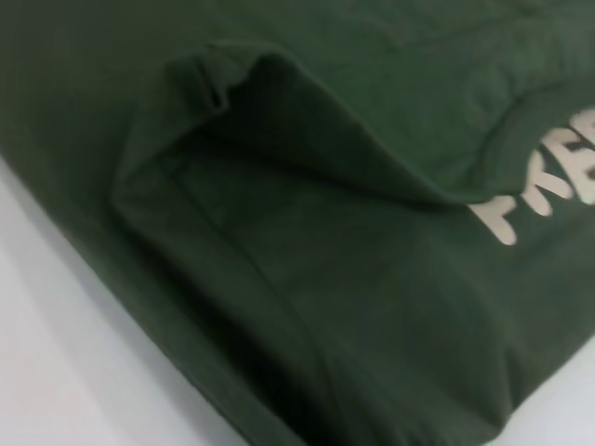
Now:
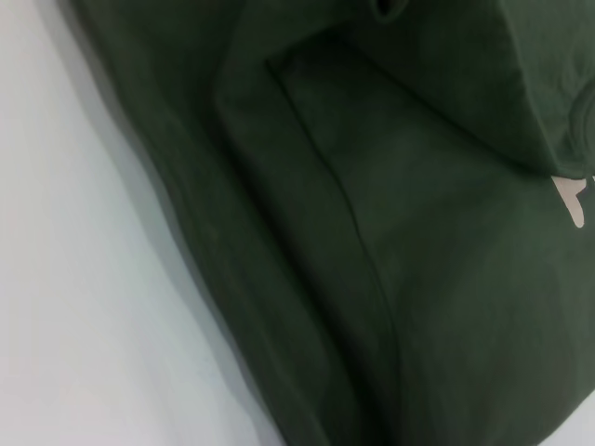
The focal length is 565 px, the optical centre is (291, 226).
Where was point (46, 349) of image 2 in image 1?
out of view
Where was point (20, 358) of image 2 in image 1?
out of view
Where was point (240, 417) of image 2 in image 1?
out of view
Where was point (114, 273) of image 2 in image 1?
out of view
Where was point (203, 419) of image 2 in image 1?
out of view
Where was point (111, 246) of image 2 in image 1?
out of view
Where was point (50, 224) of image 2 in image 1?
out of view
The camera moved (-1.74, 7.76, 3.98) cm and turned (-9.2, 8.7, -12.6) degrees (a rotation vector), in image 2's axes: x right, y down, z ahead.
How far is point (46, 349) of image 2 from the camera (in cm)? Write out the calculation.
Same point in image 1: out of view, so can't triangulate
Estimated depth ≈ 14.4 cm
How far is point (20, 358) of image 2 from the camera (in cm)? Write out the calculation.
Same point in image 1: out of view, so can't triangulate
Estimated depth ≈ 14.1 cm
